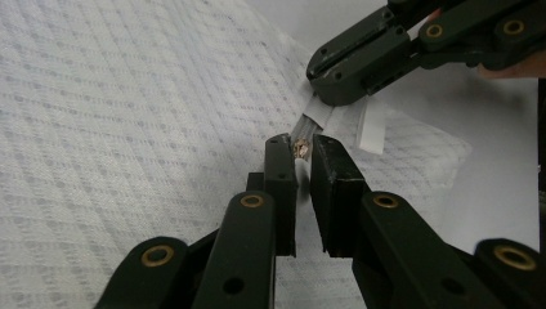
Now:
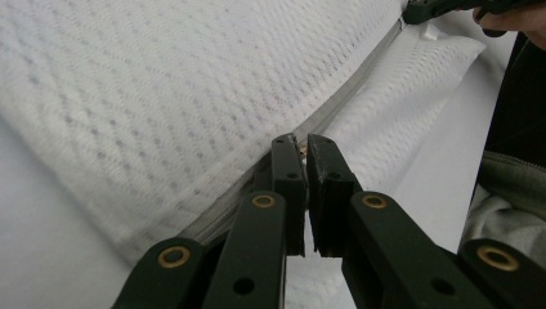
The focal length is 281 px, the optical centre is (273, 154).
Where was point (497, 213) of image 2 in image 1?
out of view
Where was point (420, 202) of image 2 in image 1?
out of view
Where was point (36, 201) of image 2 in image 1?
out of view
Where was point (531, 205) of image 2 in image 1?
out of view
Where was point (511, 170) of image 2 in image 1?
out of view
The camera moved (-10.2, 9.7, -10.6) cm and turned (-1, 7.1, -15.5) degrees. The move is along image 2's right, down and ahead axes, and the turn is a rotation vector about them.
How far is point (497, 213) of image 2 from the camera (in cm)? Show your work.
Same point in image 1: out of view, so can't triangulate
Estimated depth ≈ 37.2 cm
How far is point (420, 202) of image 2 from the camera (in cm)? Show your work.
Same point in image 1: out of view, so can't triangulate
Estimated depth ≈ 20.5 cm
